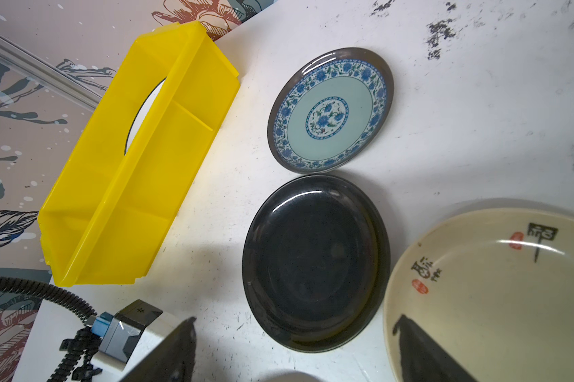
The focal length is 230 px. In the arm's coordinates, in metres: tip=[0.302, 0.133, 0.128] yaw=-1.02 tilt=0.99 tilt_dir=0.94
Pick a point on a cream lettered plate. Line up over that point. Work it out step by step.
Cream lettered plate: at (501, 299)
Spot straight below the gripper: (365, 322)
Gap right in the picture ≈ 0.089 m
Gap up in the picture ≈ 0.015 m
Picture right, in the arm's axes = (cos(yaw), sin(yaw)) = (cos(-1.02), sin(-1.02)) = (0.523, -0.852)
Picture up, in the arm's axes = (-sin(yaw), cos(yaw)) = (0.852, 0.523)
Move = gap right × picture right + gap up × picture up = 0.089 × (0.523, -0.852) + 0.015 × (0.852, 0.523) = (0.059, -0.068) m
New position = tip + move = (0.302, 0.133) + (0.059, -0.068) = (0.361, 0.065) m
Length of the move = √(0.059² + (-0.068)²) = 0.090 m
Already lined up (within 0.02 m)? 0.090 ≥ 0.02, so no
